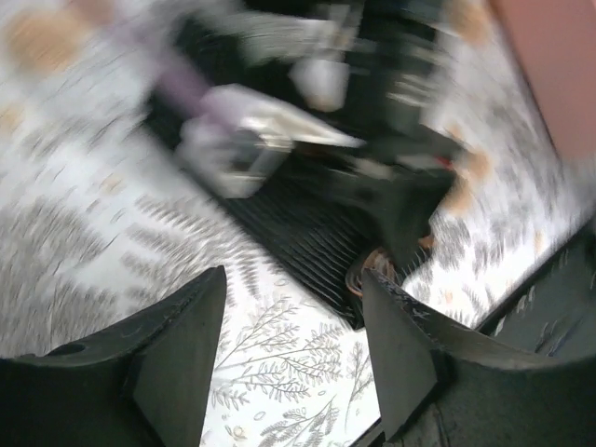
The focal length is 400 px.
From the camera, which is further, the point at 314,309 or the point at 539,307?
the point at 539,307

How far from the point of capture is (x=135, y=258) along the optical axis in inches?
9.73

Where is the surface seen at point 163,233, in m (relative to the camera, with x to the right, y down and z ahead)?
(-0.086, 0.006, 0.255)

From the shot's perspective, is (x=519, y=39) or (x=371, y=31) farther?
(x=519, y=39)

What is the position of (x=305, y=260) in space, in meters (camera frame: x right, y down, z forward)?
(0.006, 0.026, 0.285)

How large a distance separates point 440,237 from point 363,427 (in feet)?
0.544

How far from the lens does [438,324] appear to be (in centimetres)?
9.2

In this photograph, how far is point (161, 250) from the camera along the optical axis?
0.254 meters

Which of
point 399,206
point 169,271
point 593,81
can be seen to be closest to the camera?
point 399,206

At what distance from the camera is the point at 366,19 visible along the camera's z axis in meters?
0.207

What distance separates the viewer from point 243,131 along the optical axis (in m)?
0.181

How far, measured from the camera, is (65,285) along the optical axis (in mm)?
231

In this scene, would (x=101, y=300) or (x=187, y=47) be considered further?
(x=187, y=47)

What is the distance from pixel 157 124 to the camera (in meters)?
0.262

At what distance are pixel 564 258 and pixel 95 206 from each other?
1.400 ft

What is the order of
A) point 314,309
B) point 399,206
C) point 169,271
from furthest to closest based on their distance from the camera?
point 314,309 → point 169,271 → point 399,206

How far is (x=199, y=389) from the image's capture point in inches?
4.35

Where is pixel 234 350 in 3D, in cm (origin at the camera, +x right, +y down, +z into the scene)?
(-4.2, 8.4, 26.4)

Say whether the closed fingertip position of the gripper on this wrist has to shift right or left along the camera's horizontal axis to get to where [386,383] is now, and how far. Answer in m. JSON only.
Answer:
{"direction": "right", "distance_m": 0.026}

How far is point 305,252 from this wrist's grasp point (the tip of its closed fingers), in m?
0.136

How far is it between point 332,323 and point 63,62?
0.247 m

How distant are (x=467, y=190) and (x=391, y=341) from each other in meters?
0.296

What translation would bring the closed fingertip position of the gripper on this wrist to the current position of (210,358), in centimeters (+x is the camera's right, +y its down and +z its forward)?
(-2.5, 2.2, -2.5)

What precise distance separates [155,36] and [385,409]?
0.266 m

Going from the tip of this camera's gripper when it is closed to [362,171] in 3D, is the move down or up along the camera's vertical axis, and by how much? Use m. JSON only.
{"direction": "up", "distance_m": 0.047}

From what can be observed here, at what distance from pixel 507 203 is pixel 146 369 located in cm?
38.6

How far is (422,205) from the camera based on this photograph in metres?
0.241
